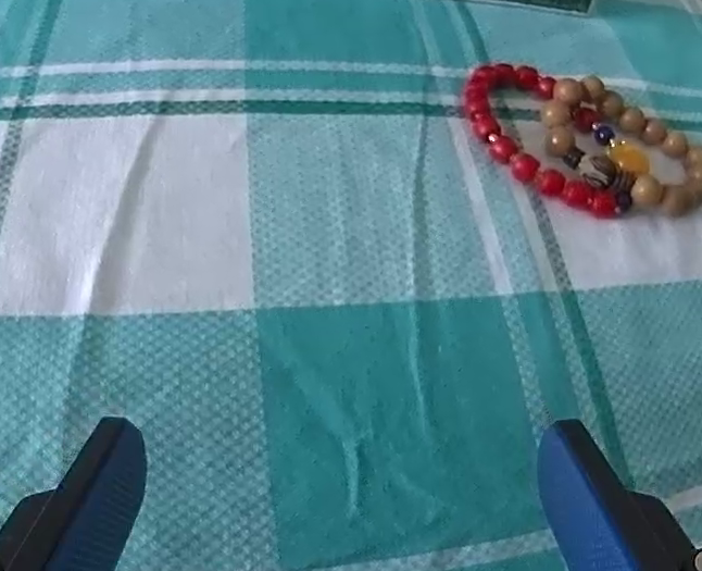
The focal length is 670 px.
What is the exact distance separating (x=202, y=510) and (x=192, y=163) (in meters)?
0.11

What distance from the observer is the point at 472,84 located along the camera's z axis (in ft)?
0.80

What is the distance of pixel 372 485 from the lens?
0.532ft

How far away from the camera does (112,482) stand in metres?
0.10

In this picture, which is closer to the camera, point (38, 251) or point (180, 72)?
point (38, 251)

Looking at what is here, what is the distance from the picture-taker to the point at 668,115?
27.1cm

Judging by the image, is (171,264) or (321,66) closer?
(171,264)

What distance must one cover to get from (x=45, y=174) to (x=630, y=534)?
187 mm

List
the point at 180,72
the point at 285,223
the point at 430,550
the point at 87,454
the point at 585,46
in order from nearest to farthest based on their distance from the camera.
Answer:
the point at 87,454 < the point at 430,550 < the point at 285,223 < the point at 180,72 < the point at 585,46

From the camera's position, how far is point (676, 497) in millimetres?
173

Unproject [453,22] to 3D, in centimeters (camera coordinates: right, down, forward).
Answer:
(4.5, -11.4, 27.3)

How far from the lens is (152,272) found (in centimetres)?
18.2

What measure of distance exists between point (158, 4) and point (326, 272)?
0.459 ft

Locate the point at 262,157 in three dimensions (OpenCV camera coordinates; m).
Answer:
(-0.028, -0.041, 0.212)

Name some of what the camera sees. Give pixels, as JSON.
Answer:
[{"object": "red bead bracelet", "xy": [502, 143]}, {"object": "wooden bead bracelet", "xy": [652, 160]}]

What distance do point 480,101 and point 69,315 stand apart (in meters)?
0.16

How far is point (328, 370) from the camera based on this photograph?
17.6cm

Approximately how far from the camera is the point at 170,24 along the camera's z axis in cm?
24.1
